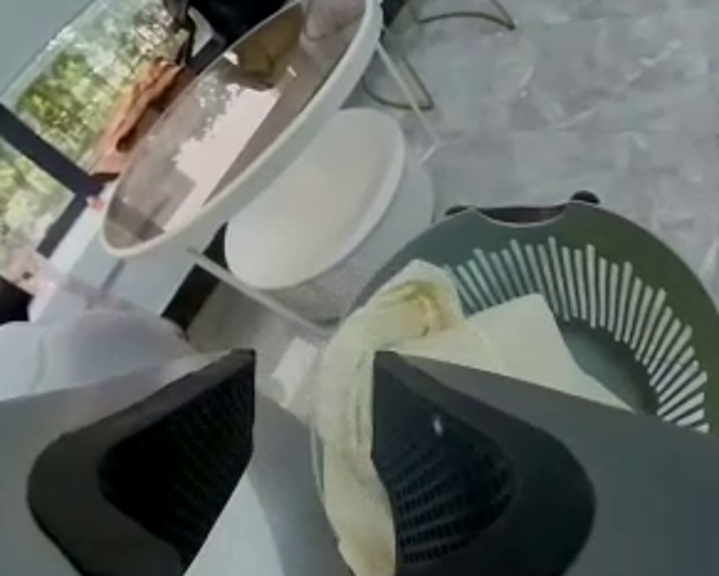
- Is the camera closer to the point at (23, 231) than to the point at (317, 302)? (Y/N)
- N
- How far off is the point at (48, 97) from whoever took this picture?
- 76.7 cm
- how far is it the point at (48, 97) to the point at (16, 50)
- 19.7 cm
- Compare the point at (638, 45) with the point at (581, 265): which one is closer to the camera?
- the point at (581, 265)
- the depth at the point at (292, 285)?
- 62.1 cm
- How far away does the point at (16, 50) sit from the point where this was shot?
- 57.8 cm
